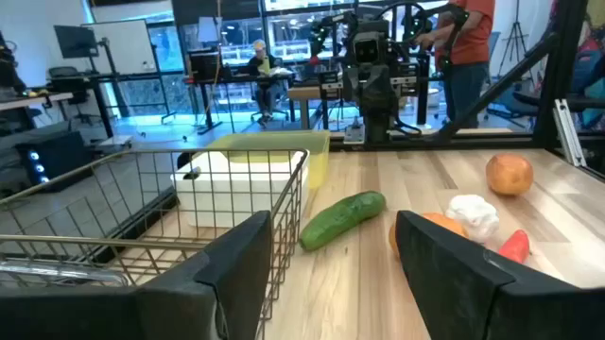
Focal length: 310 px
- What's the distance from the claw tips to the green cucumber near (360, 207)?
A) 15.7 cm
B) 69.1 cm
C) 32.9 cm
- C
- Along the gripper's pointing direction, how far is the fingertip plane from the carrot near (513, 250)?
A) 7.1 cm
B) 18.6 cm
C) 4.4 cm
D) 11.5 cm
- B
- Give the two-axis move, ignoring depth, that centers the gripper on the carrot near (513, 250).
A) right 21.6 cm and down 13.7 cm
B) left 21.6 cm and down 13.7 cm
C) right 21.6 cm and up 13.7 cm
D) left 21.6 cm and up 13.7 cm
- A
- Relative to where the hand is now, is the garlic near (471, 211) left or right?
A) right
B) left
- A
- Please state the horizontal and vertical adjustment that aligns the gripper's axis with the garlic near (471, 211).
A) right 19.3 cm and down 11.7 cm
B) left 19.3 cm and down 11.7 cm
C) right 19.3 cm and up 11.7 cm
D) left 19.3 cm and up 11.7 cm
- A
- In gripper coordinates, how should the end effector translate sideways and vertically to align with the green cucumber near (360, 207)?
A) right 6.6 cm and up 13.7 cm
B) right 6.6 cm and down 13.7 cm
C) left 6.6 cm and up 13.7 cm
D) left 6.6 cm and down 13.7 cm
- B
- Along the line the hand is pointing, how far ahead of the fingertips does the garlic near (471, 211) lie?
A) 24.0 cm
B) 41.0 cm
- A
